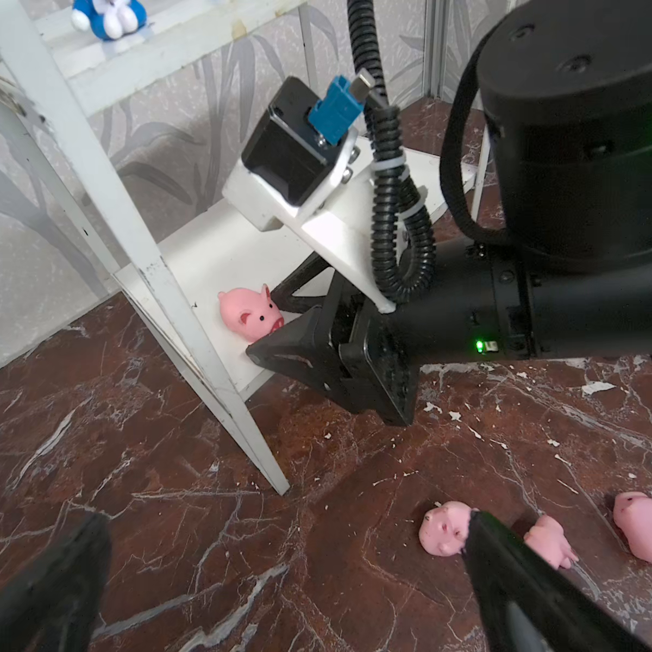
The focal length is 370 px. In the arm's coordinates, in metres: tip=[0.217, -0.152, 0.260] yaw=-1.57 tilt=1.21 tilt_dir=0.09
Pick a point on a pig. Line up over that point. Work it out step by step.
Pig: pixel (250, 313)
Where the gripper would land: (358, 627)
Gap right in the image ≈ -0.037 m
Gap up in the image ≈ 0.144 m
Image right, in the arm's axes = (cos(yaw), sin(yaw)) = (cos(-1.57), sin(-1.57)) = (0.001, -1.000)
Image up, in the arm's axes = (-sin(yaw), cos(yaw)) = (1.000, 0.001)
Move = gap right × image right + gap up × image up = -0.037 × (0.001, -1.000) + 0.144 × (1.000, 0.001) = (0.144, 0.037) m
New position = tip + move = (0.217, -0.152) + (0.144, 0.037) = (0.361, -0.115) m
Length of the move = √(0.144² + 0.037²) = 0.149 m
Lined up already (within 0.02 m)? 0.149 ≥ 0.02, so no
